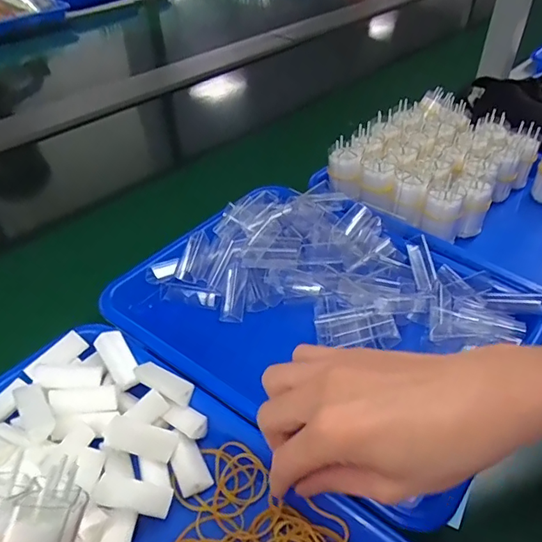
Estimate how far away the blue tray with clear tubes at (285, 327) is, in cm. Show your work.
Opposite edges: (100, 313), (468, 485)
Actual size ≈ 35.8 cm
Size in pixels = √((468 - 100)² + (485 - 313)²) = 406 px
Focal length ≈ 490 px
Depth = focal length · actual size / size in pixels = 490 · 35.8 / 406 = 43.2 cm
